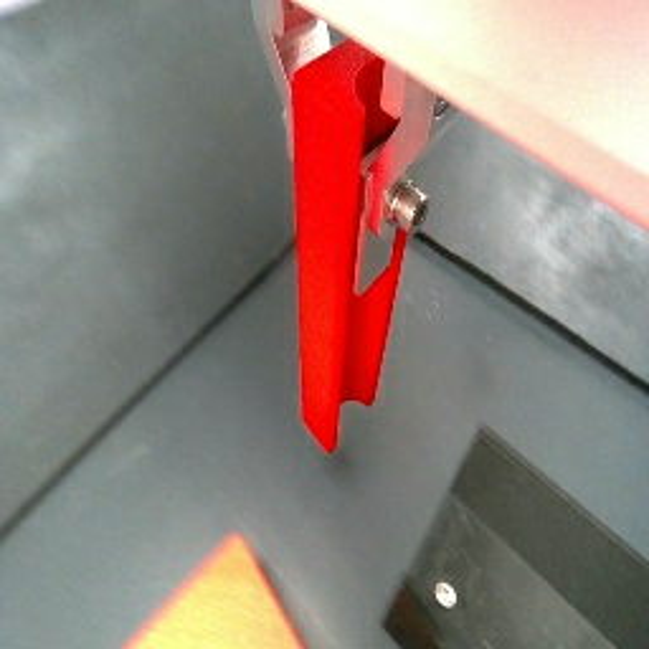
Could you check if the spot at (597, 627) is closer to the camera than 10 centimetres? no
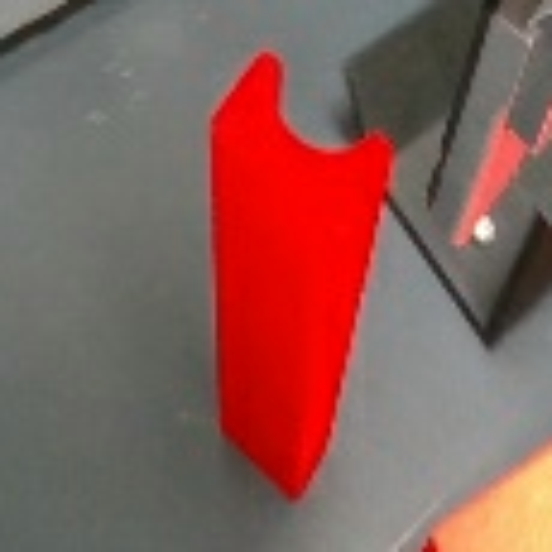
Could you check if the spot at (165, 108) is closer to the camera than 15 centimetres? no
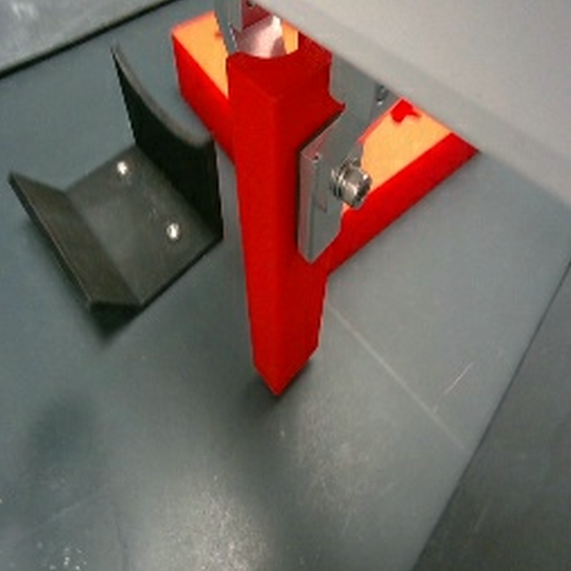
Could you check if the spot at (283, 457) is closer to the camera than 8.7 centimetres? no
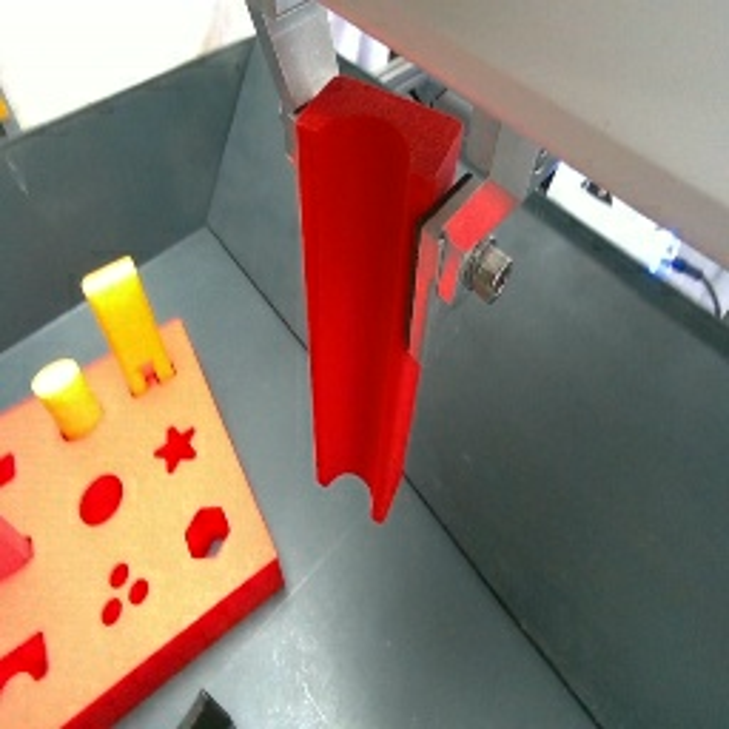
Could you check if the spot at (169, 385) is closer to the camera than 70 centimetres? yes
